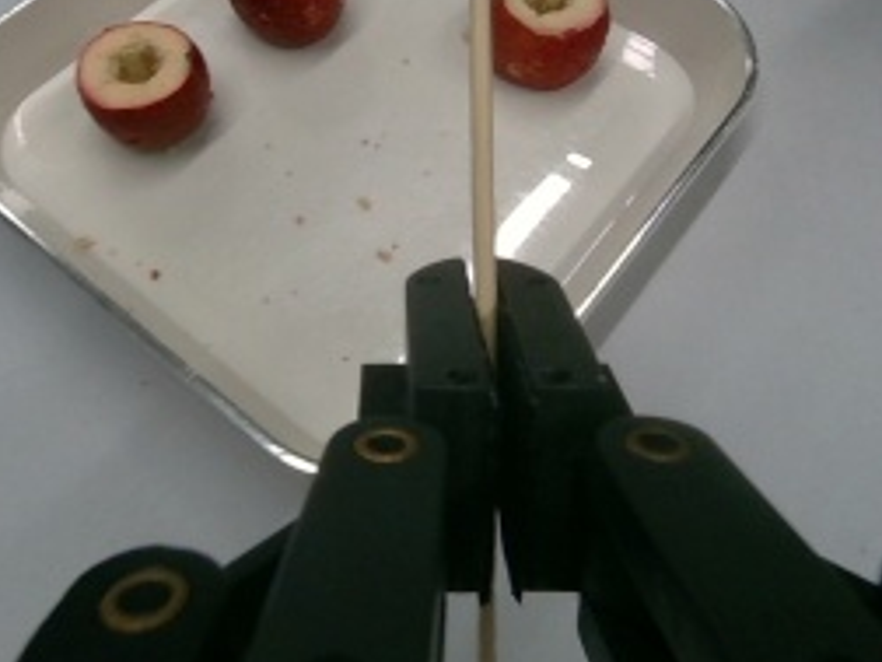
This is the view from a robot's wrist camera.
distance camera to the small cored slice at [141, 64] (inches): 7.0
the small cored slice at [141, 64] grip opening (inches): 1.1
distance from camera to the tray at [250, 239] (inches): 6.7
